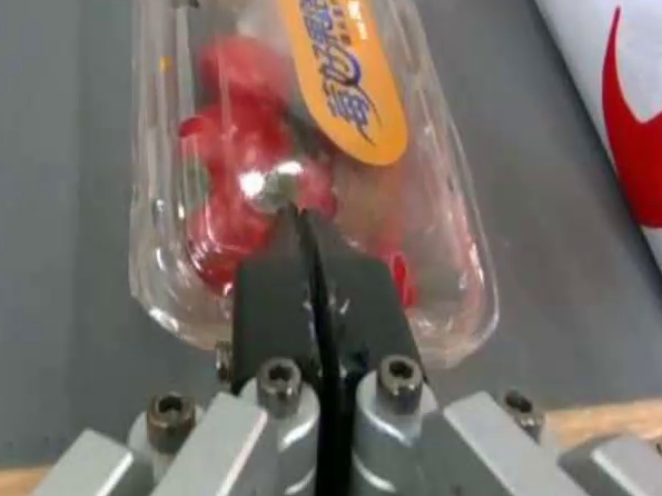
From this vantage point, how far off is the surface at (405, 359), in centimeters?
Measured from the camera, the surface at (405, 359) is 9.9 centimeters away.
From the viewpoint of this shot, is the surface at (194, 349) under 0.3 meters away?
Yes.
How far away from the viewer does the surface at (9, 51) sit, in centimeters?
The camera is separated from the surface at (9, 51) by 14.8 centimeters.
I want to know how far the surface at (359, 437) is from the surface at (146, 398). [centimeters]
Taking depth into account, the surface at (359, 437) and the surface at (146, 398) are 6.6 centimeters apart.
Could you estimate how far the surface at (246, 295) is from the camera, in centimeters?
The surface at (246, 295) sits 11.1 centimeters from the camera.
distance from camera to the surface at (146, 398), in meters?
Relative to the camera, the surface at (146, 398) sits at a depth of 0.134 meters.
